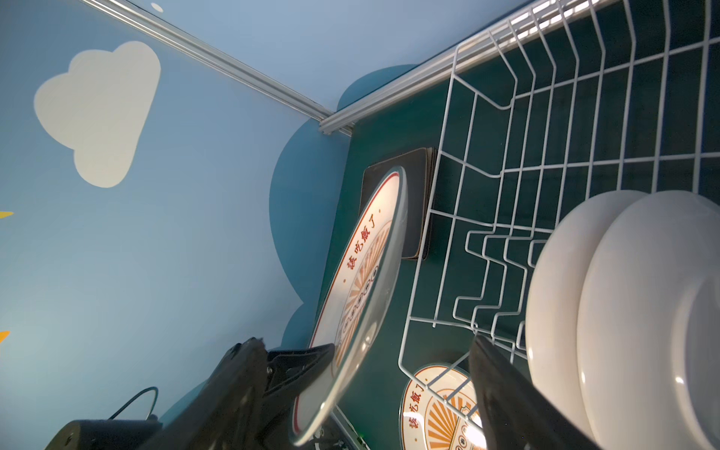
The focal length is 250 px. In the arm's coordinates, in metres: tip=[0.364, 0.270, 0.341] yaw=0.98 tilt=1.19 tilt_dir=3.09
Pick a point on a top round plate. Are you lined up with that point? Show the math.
Top round plate: at (433, 428)
Going straight down, the gripper lands at: (526, 342)
Error right in the picture ~ -0.233 m
Error up in the picture ~ -0.115 m
Picture right, in the arm's axes = (cos(yaw), sin(yaw)) = (cos(0.98), sin(0.98)) = (0.557, 0.830)
Picture up, in the arm's axes = (-sin(yaw), cos(yaw)) = (-0.830, 0.557)
Move = error right * picture right + error up * picture up = -0.233 * (0.557, 0.830) + (-0.115) * (-0.830, 0.557) = (-0.034, -0.257) m
Target = tip + move = (0.364, 0.270) + (-0.034, -0.257) = (0.330, 0.013) m
Length of the move = sqrt((-0.034)**2 + (-0.257)**2) = 0.259 m
Lined up (within 0.02 m)? 0.259 >= 0.02, so no
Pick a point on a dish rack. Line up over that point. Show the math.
Dish rack: at (588, 85)
Going straight down, the gripper lands at: (526, 342)
Error right in the picture ~ 0.090 m
Error up in the picture ~ 0.271 m
Picture right, in the arm's axes = (cos(yaw), sin(yaw)) = (cos(0.98), sin(0.98)) = (0.557, 0.830)
Picture up, in the arm's axes = (-sin(yaw), cos(yaw)) = (-0.830, 0.557)
Move = error right * picture right + error up * picture up = 0.090 * (0.557, 0.830) + 0.271 * (-0.830, 0.557) = (-0.175, 0.226) m
Target = tip + move = (0.364, 0.270) + (-0.175, 0.226) = (0.189, 0.496) m
Length of the move = sqrt((-0.175)**2 + 0.226**2) = 0.286 m
Lined up before moving (within 0.02 m)? 0.286 >= 0.02, so no
